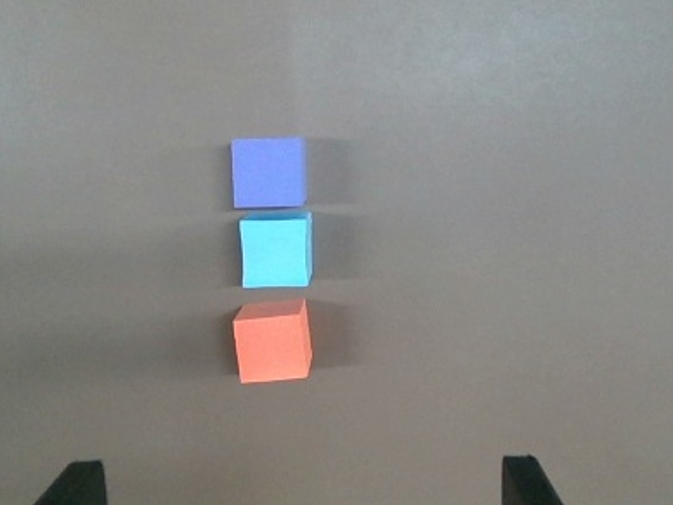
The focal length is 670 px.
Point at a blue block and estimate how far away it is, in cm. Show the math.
Position in the image: (269, 165)
Edge pixels: (232, 174), (305, 171)
Size in the image = sqrt((305 - 232)^2 + (174 - 171)^2) = 73 px
Actual size: about 6.4 cm
Depth = focal length * actual size / size in the image = 670 * 6.4 / 73 = 58.7 cm
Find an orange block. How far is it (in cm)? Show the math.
Position in the image: (269, 330)
Edge pixels: (268, 303), (277, 381)
Size in the image = sqrt((277 - 268)^2 + (381 - 303)^2) = 79 px
Actual size: about 7.3 cm
Depth = focal length * actual size / size in the image = 670 * 7.3 / 79 = 61.9 cm
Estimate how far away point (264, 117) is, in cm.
63.9
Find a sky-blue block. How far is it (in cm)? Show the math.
Position in the image: (278, 255)
Edge pixels: (275, 212), (277, 287)
Size in the image = sqrt((277 - 275)^2 + (287 - 212)^2) = 75 px
Actual size: about 6.7 cm
Depth = focal length * actual size / size in the image = 670 * 6.7 / 75 = 59.9 cm
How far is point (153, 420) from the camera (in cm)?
69.0
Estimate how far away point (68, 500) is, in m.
0.133
